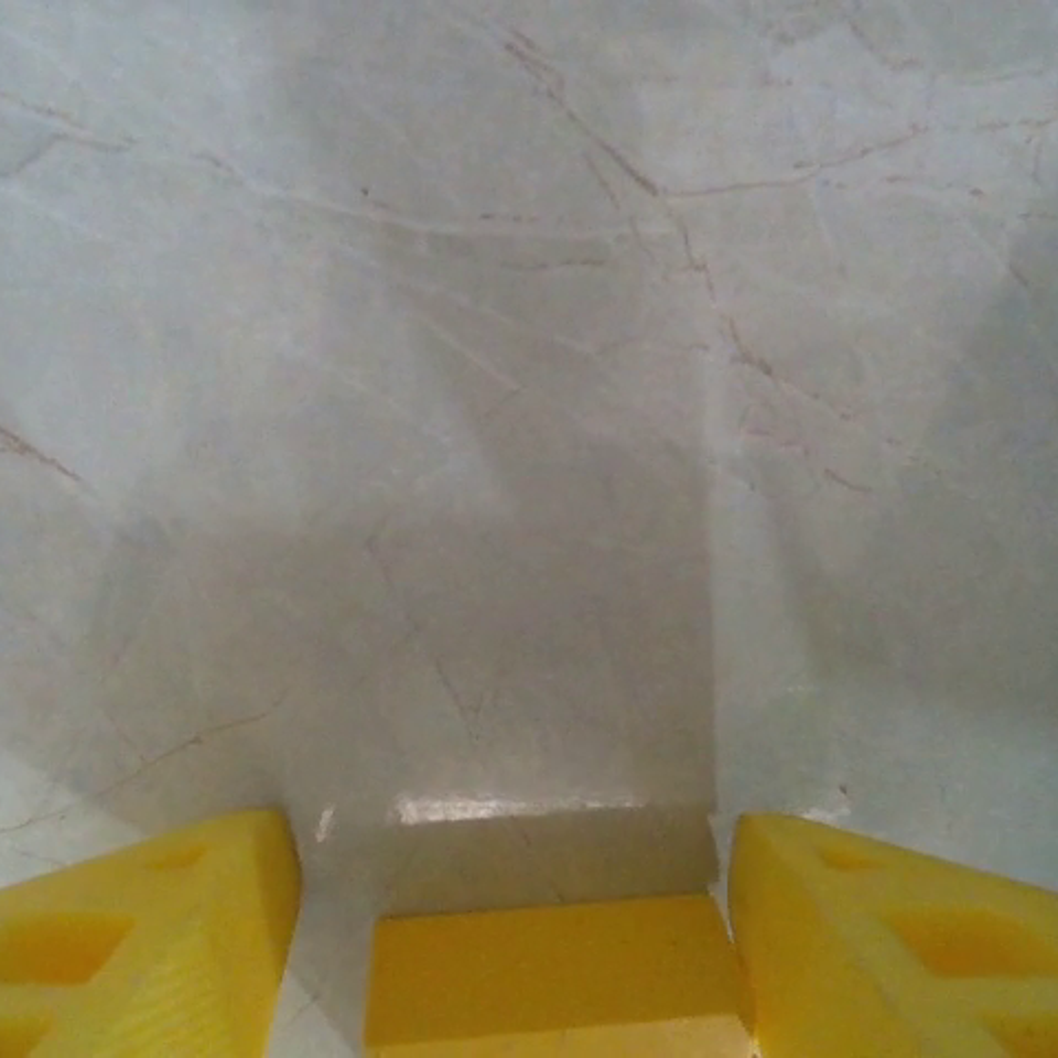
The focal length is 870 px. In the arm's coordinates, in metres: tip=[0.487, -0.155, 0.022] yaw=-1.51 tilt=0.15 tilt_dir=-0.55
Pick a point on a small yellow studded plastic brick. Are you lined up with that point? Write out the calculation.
Small yellow studded plastic brick: at (547, 973)
Where the gripper would land: (510, 855)
Offset right in the image ≈ 0.004 m
Offset up in the image ≈ -0.007 m
Image right, in the arm's axes = (cos(yaw), sin(yaw)) = (cos(-1.51), sin(-1.51)) = (0.061, -0.998)
Image up, in the arm's axes = (-sin(yaw), cos(yaw)) = (0.998, 0.061)
Move = offset right × image right + offset up × image up = 0.004 × (0.061, -0.998) + (-0.007) × (0.998, 0.061) = (-0.007, -0.004) m
Target = tip + move = (0.487, -0.155) + (-0.007, -0.004) = (0.480, -0.159) m
Distance to move = √((-0.007)² + (-0.004)²) = 0.008 m
Lined up (within 0.02 m)? 0.008 < 0.02, so yes
